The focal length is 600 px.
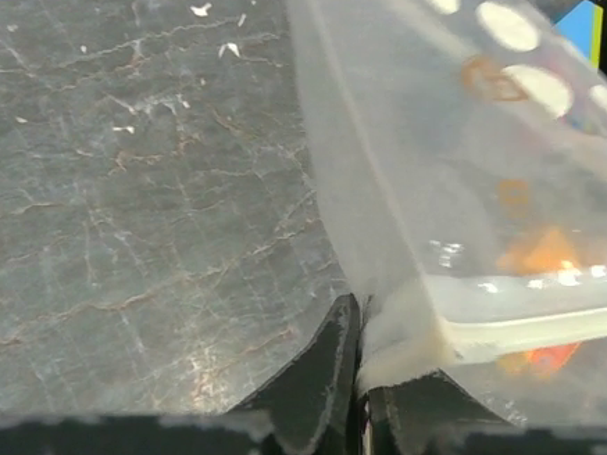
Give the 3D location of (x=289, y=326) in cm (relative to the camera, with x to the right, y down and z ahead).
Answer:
(-0.7, 5.6, 33.8)

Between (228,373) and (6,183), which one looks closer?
(6,183)

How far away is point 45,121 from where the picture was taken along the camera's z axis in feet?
0.96

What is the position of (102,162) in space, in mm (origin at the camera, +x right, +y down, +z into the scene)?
(-96, -31, 302)

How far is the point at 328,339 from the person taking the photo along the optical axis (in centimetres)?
11.2

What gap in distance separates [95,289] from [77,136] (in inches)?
2.88

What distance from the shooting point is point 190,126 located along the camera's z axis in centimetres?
32.1

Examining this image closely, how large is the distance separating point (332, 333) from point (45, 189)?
0.22 m

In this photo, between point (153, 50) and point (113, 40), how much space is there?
1.9 cm

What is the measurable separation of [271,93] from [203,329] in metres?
0.13

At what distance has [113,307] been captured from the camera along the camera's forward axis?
11.85 inches

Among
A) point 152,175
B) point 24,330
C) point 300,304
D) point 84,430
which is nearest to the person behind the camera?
point 84,430

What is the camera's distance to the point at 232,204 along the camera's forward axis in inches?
12.90

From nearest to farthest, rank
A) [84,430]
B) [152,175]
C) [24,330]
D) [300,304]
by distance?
[84,430] < [24,330] < [152,175] < [300,304]

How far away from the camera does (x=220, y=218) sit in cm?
32.5

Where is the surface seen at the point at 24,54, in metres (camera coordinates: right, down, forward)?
(-0.127, -0.079, 0.291)

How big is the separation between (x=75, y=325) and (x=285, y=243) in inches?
4.45

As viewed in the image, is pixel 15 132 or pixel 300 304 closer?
pixel 15 132

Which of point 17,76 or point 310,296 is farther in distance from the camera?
point 310,296

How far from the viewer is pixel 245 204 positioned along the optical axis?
1.085 feet

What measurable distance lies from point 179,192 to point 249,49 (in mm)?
89

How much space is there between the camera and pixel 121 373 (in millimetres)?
301

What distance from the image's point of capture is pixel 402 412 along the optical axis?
7.7 centimetres
